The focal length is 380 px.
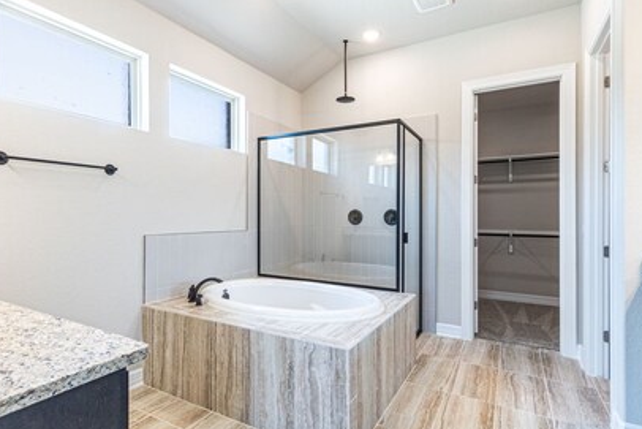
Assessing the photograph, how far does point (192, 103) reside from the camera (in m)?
3.00

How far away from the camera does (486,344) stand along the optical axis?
323 centimetres

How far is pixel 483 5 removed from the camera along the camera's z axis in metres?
2.96

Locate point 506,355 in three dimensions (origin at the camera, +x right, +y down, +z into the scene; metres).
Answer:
(1.43, 1.10, 2.99)

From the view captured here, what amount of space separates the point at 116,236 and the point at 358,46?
8.76 ft

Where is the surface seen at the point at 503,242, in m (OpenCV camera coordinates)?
(2.33, 0.37, 4.96)

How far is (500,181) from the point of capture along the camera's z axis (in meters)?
4.97

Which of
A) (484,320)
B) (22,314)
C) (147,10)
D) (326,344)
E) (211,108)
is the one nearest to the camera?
(22,314)

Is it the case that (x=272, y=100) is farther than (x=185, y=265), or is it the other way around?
(x=272, y=100)

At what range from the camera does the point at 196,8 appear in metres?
2.67

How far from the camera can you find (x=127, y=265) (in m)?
2.38

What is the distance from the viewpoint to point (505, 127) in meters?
4.85

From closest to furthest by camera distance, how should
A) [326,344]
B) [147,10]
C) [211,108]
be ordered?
[326,344] < [147,10] < [211,108]

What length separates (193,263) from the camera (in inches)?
112

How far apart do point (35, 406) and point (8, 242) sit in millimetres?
1576

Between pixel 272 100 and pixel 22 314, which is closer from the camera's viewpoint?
pixel 22 314

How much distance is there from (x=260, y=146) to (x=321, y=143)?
1.87 feet

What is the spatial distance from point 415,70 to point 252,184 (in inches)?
71.6

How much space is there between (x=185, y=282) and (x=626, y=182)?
2.67 m

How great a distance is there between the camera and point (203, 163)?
2953 millimetres

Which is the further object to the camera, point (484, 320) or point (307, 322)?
point (484, 320)

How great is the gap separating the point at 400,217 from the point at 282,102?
1.73 metres

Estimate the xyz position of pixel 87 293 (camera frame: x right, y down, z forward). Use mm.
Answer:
(-1353, 461, 2160)
